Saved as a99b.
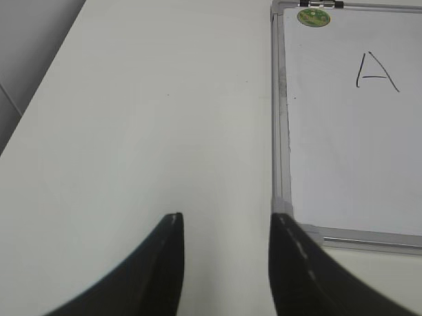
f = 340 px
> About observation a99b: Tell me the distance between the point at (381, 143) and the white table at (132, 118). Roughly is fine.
About 0.32 m.
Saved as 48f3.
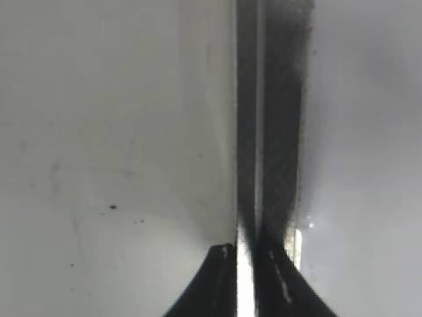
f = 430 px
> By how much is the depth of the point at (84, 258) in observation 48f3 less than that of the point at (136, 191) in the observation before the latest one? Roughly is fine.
0.27 m.
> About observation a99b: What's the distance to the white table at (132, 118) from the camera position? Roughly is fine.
About 0.46 m.
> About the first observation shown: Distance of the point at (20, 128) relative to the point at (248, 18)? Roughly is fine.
About 0.40 m.
